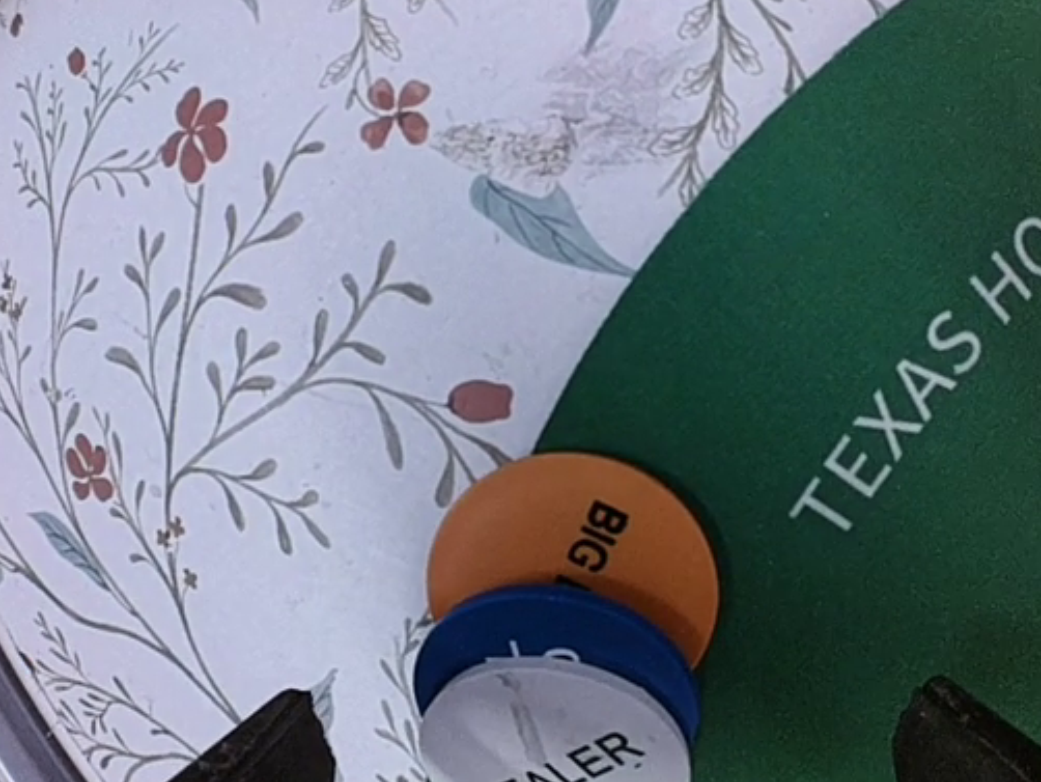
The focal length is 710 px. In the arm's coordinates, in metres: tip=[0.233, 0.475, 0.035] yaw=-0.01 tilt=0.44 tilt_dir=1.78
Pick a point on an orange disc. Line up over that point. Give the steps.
Orange disc: pixel (571, 519)
Going straight down, the gripper lands at: (618, 707)
Error right in the picture ≈ -0.007 m
Error up in the picture ≈ 0.029 m
Picture right, in the arm's axes = (cos(yaw), sin(yaw)) = (cos(-0.01), sin(-0.01)) = (1.000, -0.010)
Picture up, in the arm's axes = (-sin(yaw), cos(yaw)) = (0.010, 1.000)
Move = error right * picture right + error up * picture up = -0.007 * (1.000, -0.010) + 0.029 * (0.010, 1.000) = (-0.007, 0.029) m
New position = tip + move = (0.233, 0.475) + (-0.007, 0.029) = (0.226, 0.504) m
Length of the move = sqrt((-0.007)^2 + 0.029^2) = 0.030 m
Lined up to begin with (within 0.02 m)? 0.030 >= 0.02, so no
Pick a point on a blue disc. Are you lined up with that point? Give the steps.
Blue disc: pixel (563, 623)
Going straight down, the gripper lands at: (618, 707)
Error right in the picture ≈ -0.008 m
Error up in the picture ≈ 0.013 m
Picture right, in the arm's axes = (cos(yaw), sin(yaw)) = (cos(-0.01), sin(-0.01)) = (1.000, -0.010)
Picture up, in the arm's axes = (-sin(yaw), cos(yaw)) = (0.010, 1.000)
Move = error right * picture right + error up * picture up = -0.008 * (1.000, -0.010) + 0.013 * (0.010, 1.000) = (-0.008, 0.013) m
New position = tip + move = (0.233, 0.475) + (-0.008, 0.013) = (0.225, 0.488) m
Length of the move = sqrt((-0.008)^2 + 0.013^2) = 0.015 m
Lined up (within 0.02 m)? 0.015 < 0.02, so yes
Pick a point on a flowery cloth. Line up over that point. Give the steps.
Flowery cloth: pixel (314, 169)
Going straight down, the gripper lands at: (618, 707)
Error right in the picture ≈ -0.055 m
Error up in the picture ≈ 0.090 m
Picture right, in the arm's axes = (cos(yaw), sin(yaw)) = (cos(-0.01), sin(-0.01)) = (1.000, -0.010)
Picture up, in the arm's axes = (-sin(yaw), cos(yaw)) = (0.010, 1.000)
Move = error right * picture right + error up * picture up = -0.055 * (1.000, -0.010) + 0.090 * (0.010, 1.000) = (-0.054, 0.091) m
New position = tip + move = (0.233, 0.475) + (-0.054, 0.091) = (0.179, 0.566) m
Length of the move = sqrt((-0.054)^2 + 0.091^2) = 0.106 m
Lined up to begin with (within 0.02 m)? 0.106 >= 0.02, so no
